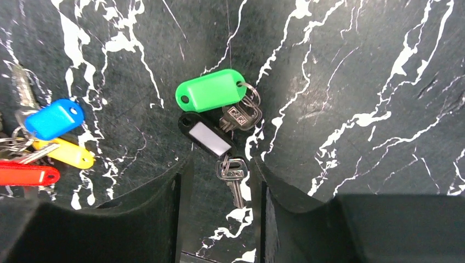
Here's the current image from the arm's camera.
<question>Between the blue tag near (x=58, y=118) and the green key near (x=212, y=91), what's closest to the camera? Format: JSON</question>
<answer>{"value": "green key"}</answer>
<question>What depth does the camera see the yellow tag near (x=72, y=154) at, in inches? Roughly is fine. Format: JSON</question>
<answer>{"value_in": 8}</answer>
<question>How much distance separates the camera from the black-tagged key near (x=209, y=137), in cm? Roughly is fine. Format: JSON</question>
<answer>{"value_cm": 17}</answer>
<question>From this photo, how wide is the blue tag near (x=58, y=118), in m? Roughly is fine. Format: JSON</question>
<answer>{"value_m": 0.02}</answer>
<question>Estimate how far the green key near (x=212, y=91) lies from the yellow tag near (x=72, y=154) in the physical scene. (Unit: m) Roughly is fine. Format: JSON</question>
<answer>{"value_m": 0.13}</answer>
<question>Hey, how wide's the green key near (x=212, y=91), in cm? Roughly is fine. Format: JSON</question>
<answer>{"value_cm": 2}</answer>
